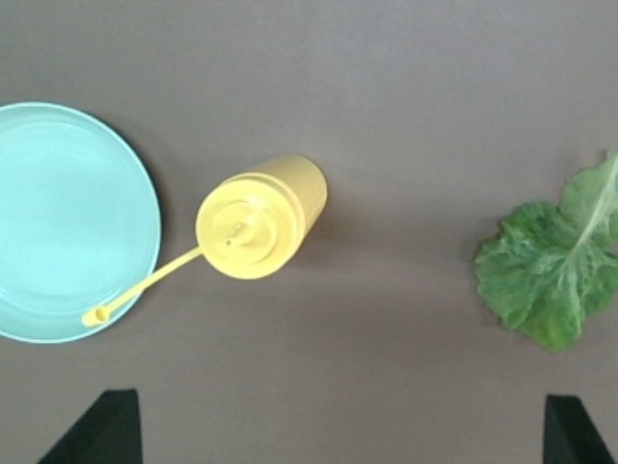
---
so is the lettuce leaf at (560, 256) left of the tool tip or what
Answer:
No.
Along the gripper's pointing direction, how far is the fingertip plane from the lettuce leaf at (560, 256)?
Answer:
Looks like 0.39 m.
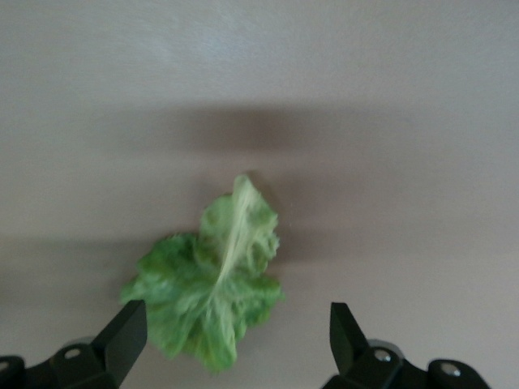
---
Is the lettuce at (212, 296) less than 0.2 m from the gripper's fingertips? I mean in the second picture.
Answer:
Yes.
